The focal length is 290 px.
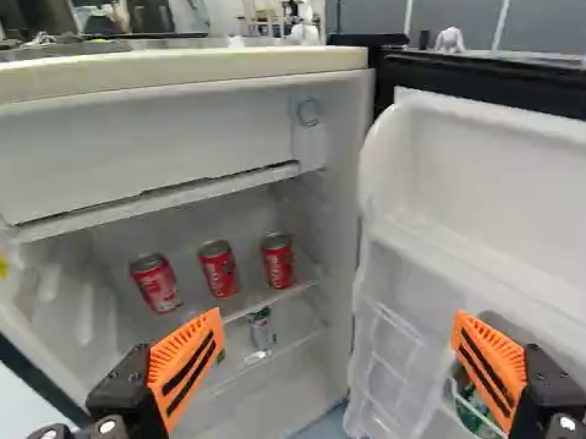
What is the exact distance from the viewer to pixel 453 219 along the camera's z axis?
303 mm

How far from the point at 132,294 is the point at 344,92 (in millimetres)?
561

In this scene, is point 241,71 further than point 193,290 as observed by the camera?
No

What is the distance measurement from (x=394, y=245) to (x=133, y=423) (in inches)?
10.81

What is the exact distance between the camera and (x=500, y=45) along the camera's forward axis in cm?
273.7

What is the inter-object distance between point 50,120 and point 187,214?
40.1 cm

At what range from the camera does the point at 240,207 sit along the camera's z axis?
75.5cm

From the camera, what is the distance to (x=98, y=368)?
16.92 inches

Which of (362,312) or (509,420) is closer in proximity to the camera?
(509,420)

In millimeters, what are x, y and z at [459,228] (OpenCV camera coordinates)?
(182, 9, 299)

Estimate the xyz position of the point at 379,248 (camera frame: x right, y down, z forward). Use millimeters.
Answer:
(109, 37, 356)

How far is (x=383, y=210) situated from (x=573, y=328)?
206 millimetres

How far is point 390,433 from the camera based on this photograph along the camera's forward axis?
1.558 feet

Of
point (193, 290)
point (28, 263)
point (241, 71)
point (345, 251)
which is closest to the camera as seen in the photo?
point (241, 71)

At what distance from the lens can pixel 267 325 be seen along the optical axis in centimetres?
62.5

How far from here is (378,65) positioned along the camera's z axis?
1.096 ft

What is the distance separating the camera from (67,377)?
0.356m

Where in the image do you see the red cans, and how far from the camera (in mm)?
[217, 272], 546 mm

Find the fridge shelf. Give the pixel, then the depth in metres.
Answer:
[248, 286], 0.626 metres
